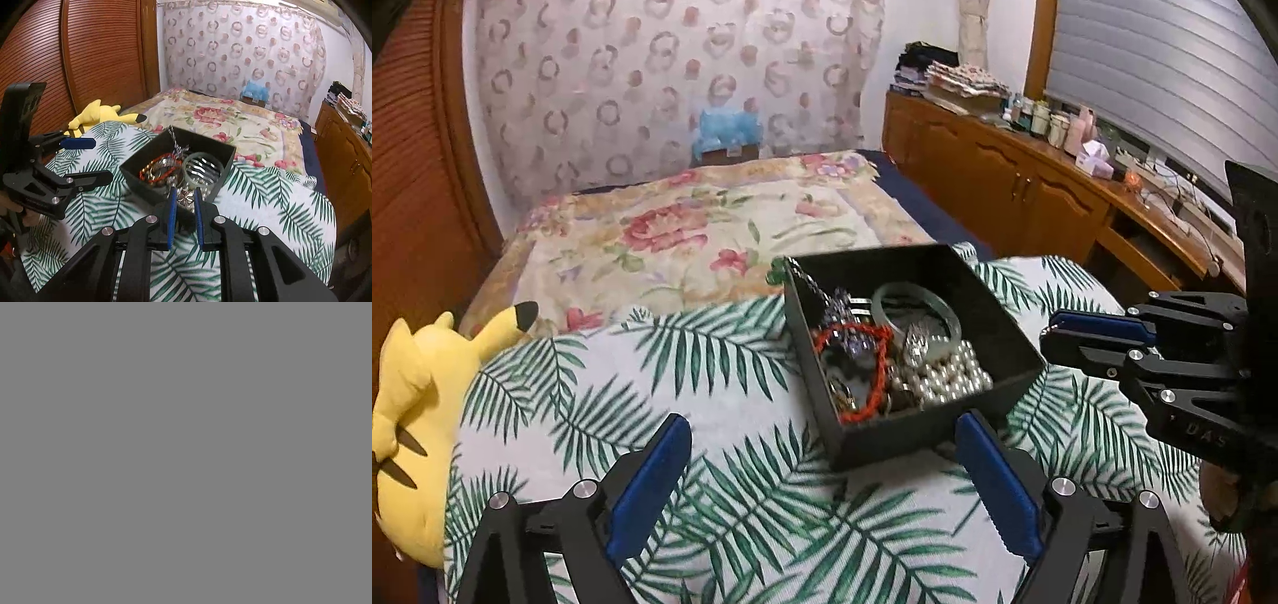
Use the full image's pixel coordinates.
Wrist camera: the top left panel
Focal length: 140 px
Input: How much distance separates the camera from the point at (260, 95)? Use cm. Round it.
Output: approximately 151 centimeters
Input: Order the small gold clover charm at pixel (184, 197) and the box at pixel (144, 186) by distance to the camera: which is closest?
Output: the box
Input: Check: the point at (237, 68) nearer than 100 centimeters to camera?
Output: no
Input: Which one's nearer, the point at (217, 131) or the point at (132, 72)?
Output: the point at (217, 131)
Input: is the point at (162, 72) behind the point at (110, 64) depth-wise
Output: yes
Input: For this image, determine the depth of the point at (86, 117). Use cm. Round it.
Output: approximately 57 centimeters
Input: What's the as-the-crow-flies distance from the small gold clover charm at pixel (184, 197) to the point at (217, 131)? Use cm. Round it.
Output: approximately 72 centimeters
